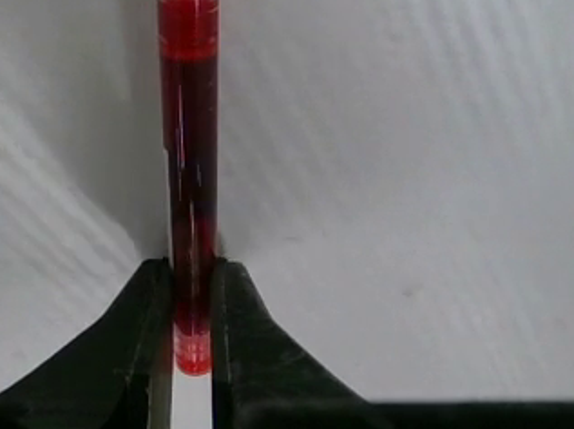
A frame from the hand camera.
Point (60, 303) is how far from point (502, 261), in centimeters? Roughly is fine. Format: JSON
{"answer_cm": 10}

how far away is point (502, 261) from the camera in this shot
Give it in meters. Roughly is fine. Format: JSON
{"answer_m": 0.17}

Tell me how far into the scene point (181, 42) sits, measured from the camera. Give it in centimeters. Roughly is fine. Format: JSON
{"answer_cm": 12}

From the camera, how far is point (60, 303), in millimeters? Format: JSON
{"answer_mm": 153}

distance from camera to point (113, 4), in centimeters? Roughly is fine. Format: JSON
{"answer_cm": 12}

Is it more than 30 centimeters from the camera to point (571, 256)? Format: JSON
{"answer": false}

